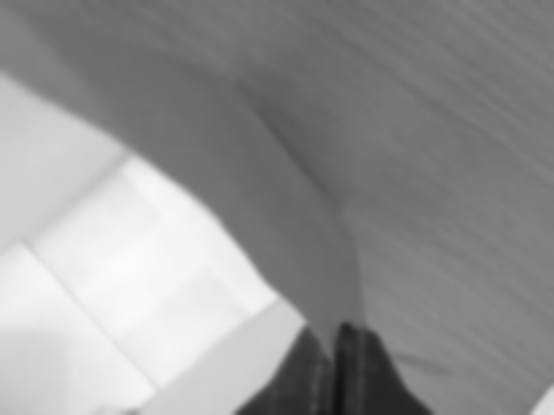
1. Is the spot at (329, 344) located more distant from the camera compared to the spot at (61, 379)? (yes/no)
no
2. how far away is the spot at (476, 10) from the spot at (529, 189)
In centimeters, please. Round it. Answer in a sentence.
The actual distance between the spot at (529, 189) and the spot at (476, 10) is close to 11 cm.
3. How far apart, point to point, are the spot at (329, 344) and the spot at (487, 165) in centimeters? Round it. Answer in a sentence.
The distance separating the spot at (329, 344) and the spot at (487, 165) is roughly 31 cm.
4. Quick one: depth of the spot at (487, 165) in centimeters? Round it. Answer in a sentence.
From where the picture was taken, the spot at (487, 165) is about 42 cm away.
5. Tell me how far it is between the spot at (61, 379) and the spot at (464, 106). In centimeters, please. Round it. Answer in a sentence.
The spot at (61, 379) and the spot at (464, 106) sit about 28 cm from each other.
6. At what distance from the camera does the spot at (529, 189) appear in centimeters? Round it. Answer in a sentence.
The range from the camera to the spot at (529, 189) is 41 cm.
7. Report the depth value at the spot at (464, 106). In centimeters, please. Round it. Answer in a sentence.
Judging by eye, the spot at (464, 106) is 42 cm from the camera.
